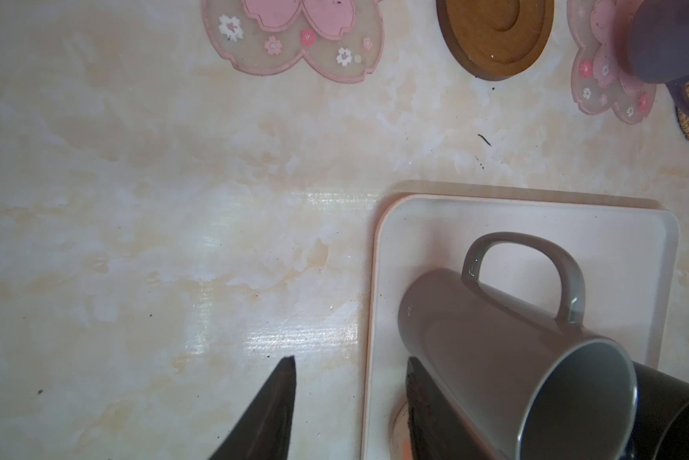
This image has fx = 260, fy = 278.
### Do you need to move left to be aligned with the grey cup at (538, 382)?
no

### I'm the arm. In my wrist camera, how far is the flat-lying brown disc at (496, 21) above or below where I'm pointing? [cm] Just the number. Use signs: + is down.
-12.5

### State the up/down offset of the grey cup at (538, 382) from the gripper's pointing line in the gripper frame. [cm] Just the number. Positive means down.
2.1

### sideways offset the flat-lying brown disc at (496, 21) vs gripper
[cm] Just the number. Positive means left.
-12.0

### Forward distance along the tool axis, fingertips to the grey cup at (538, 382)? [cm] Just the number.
0.9

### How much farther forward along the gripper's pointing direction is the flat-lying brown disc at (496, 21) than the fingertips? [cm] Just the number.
20.0

